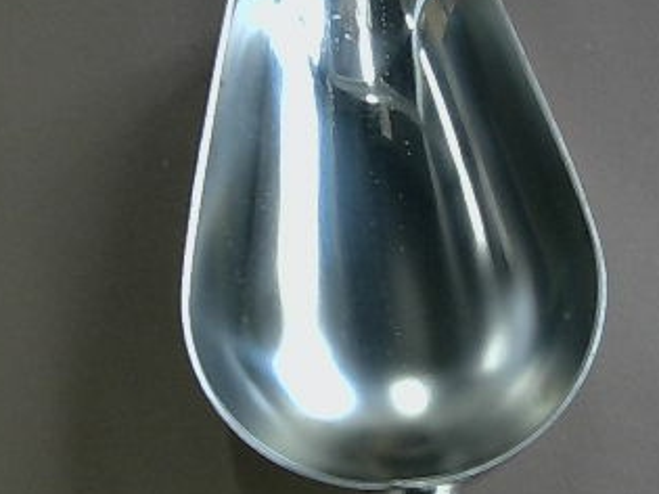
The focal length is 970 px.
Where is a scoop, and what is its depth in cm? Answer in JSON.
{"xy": [394, 273], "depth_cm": 24.3}
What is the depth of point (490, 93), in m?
0.248
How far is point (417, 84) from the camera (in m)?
0.256
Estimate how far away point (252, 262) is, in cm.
23.5
